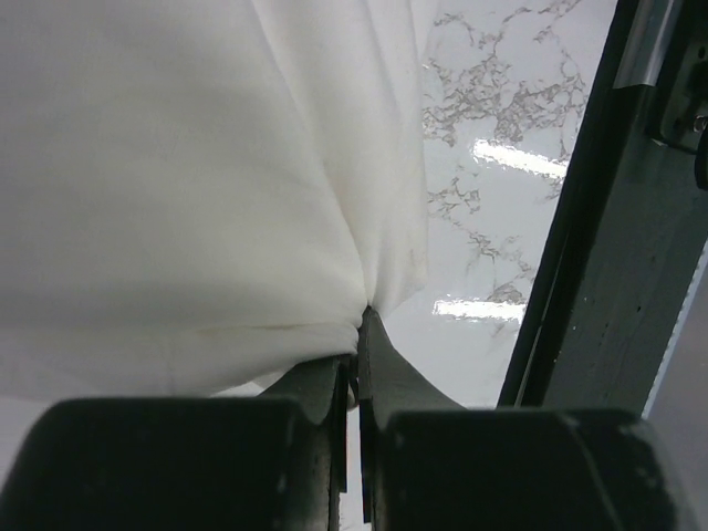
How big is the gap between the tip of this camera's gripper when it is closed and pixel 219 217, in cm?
6.3

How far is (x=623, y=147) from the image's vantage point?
0.258m

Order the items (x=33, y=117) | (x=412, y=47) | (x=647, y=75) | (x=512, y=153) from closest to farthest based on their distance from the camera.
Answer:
1. (x=33, y=117)
2. (x=412, y=47)
3. (x=512, y=153)
4. (x=647, y=75)

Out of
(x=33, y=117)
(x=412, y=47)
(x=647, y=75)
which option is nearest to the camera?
(x=33, y=117)

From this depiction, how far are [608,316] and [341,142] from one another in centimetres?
23.3

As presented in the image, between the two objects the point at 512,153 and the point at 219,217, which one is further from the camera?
the point at 512,153

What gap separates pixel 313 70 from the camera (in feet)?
0.514

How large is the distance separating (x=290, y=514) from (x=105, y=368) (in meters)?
0.158

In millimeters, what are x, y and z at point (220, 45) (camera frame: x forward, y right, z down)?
(149, -48, -77)

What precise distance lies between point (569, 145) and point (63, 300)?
25.3 centimetres

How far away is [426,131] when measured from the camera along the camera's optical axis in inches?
7.95

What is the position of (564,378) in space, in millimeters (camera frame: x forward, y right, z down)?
(292, 139, 76)

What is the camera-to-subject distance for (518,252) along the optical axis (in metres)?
0.247

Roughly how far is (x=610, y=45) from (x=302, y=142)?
19.4 cm

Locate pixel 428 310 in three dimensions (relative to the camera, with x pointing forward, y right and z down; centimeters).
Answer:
(23.1, 3.6, 2.3)

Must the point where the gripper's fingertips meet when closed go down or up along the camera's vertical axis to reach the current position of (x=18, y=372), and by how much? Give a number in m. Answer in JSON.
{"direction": "down", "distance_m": 0.020}

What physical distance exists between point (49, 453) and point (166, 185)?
0.144 meters

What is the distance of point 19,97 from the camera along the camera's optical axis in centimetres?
14.1

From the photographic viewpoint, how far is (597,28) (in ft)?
0.746

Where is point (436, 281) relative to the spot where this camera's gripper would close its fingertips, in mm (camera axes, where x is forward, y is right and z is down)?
(79, 42, -11)

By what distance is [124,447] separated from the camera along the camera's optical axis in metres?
0.031

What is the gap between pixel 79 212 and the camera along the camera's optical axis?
155 mm

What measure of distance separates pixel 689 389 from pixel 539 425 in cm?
43.5

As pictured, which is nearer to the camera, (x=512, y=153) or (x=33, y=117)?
(x=33, y=117)

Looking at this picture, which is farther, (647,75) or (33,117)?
(647,75)

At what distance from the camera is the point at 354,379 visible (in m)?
0.092

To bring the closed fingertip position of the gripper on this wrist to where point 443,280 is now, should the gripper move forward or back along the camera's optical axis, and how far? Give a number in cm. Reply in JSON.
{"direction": "forward", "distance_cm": 8.0}
